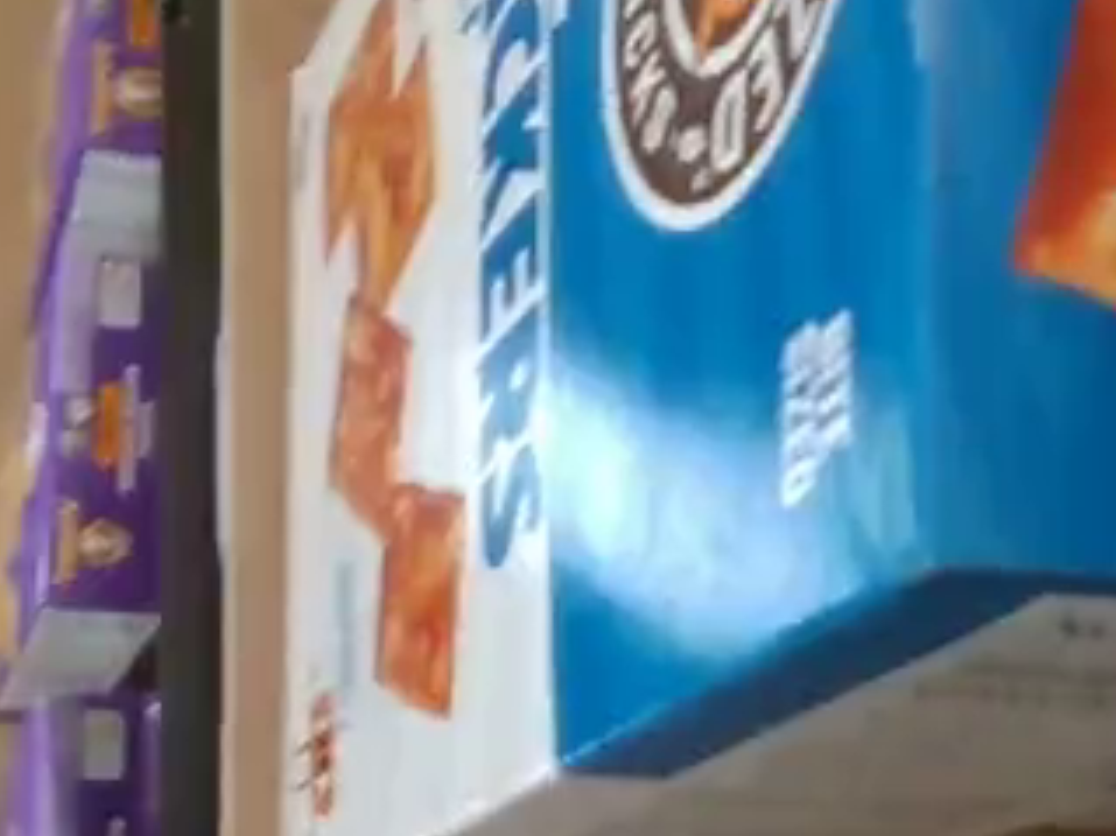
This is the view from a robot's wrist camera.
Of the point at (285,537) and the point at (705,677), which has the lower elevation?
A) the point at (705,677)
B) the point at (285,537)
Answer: B)
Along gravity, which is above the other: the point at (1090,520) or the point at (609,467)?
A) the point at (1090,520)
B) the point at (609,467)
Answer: A)
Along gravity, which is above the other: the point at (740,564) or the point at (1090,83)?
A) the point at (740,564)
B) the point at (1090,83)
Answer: B)
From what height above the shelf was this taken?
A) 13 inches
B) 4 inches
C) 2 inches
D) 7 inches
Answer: A)
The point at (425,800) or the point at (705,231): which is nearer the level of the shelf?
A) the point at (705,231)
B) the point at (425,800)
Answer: B)
